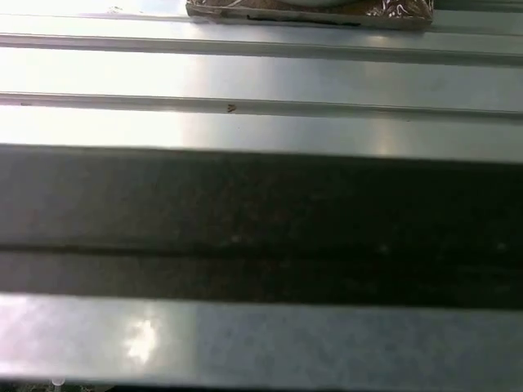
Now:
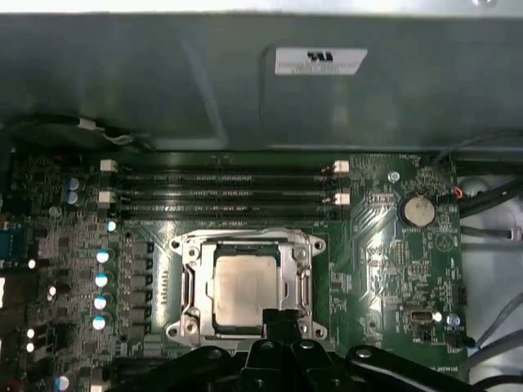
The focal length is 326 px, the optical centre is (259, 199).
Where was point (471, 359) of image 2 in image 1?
out of view
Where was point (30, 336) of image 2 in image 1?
out of view
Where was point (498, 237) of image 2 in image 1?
out of view
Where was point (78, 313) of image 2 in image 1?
out of view
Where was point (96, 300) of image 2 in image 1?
out of view
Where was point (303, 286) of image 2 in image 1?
out of view
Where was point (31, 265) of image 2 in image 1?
out of view
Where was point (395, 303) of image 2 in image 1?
out of view
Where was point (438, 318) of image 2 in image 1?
out of view
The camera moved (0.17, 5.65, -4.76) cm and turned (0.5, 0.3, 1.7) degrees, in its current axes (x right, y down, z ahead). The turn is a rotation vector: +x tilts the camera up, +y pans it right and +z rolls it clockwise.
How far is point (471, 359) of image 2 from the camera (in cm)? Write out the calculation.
In image 1: out of view, so can't triangulate
Depth ≈ 18.5 cm
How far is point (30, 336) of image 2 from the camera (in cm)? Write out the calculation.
In image 1: out of view, so can't triangulate
Depth ≈ 19.5 cm
